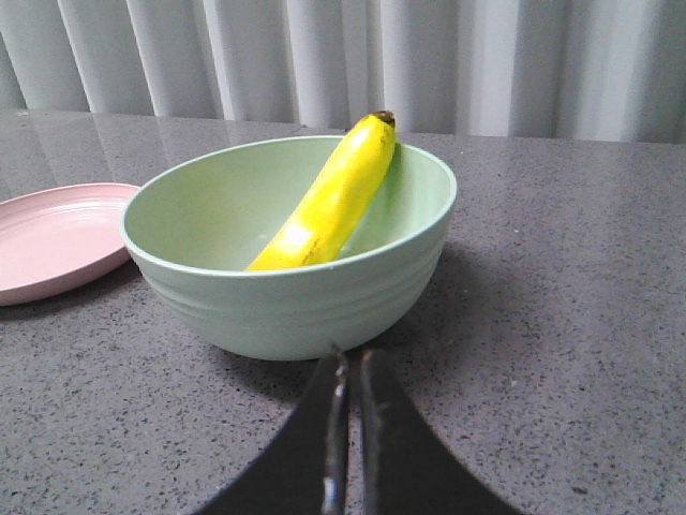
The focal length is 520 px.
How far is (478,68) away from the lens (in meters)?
0.657

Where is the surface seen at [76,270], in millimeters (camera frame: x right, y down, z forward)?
(-196, 18, 383)

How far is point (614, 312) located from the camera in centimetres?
34.0

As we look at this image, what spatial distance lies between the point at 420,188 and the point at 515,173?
0.242m

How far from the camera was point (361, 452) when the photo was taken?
0.301 ft

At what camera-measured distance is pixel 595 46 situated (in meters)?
0.599

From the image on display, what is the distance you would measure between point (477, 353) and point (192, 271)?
17.4cm

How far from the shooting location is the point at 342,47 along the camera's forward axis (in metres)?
0.733

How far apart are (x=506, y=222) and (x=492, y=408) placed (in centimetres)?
22.0

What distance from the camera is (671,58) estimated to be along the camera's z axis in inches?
22.24

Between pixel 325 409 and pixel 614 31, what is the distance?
62.9 cm

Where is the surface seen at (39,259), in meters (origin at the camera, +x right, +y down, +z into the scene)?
(-0.265, 0.011, 0.456)

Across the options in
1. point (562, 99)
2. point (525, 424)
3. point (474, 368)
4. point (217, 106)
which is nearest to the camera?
point (525, 424)

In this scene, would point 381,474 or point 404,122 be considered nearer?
point 381,474

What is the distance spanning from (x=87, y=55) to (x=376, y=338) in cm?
82.6

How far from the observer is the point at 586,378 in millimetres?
291

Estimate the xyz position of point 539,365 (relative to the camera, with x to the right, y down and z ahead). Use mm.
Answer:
(110, 68, 302)

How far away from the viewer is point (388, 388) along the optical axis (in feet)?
0.307

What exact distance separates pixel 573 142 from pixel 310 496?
2.105ft

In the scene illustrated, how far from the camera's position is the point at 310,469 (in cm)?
7.1

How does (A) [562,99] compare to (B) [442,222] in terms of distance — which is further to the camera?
(A) [562,99]

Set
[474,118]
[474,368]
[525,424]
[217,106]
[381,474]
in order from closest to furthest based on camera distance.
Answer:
[381,474]
[525,424]
[474,368]
[474,118]
[217,106]

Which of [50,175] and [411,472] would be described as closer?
[411,472]
